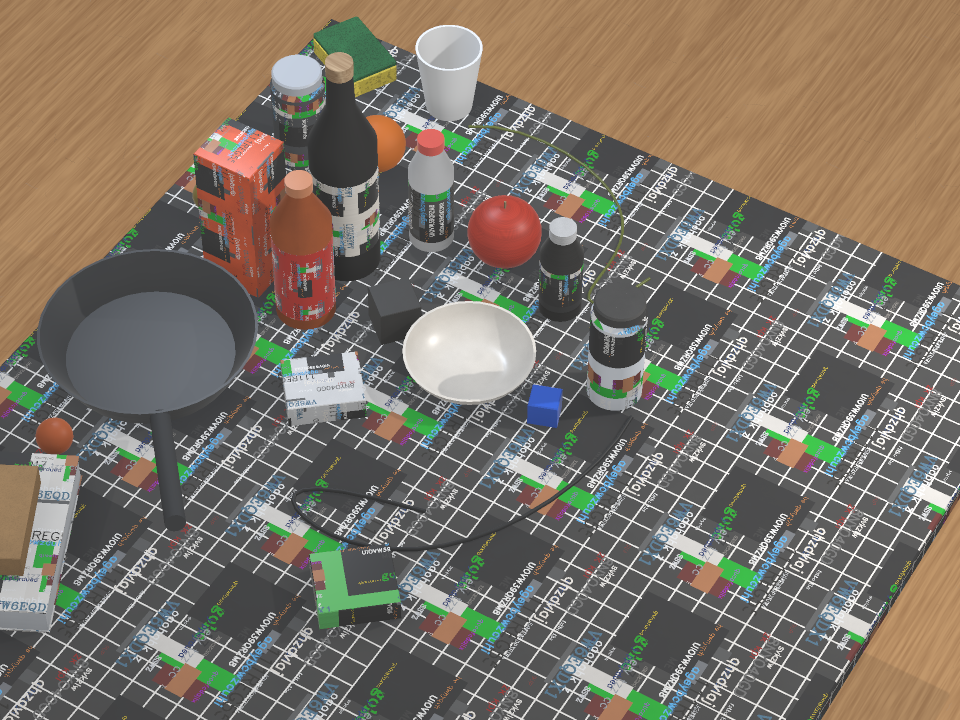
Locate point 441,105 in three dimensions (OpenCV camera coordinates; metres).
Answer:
(-0.045, -0.300, 3.281)

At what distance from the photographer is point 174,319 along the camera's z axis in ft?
10.135

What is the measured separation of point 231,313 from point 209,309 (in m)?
0.033

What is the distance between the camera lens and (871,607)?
2844mm

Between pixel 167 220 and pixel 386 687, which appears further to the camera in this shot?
pixel 167 220

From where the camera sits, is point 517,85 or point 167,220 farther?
point 517,85

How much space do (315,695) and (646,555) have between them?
380 millimetres

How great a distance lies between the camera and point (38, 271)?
427.3 cm

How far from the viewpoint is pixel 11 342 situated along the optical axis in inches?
164.49

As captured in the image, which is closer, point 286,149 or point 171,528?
point 171,528

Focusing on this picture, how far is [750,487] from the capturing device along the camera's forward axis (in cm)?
294.5

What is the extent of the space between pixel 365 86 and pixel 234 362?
1.478 feet

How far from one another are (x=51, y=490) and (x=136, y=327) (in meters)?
0.263

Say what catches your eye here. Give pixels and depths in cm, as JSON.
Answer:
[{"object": "jar", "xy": [617, 346], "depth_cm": 292.6}]

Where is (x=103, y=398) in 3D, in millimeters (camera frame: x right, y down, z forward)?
(-408, 42, 3014)

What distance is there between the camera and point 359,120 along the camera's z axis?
2.984 metres

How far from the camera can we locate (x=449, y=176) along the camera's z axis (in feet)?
10.135

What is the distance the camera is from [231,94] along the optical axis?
4533 mm
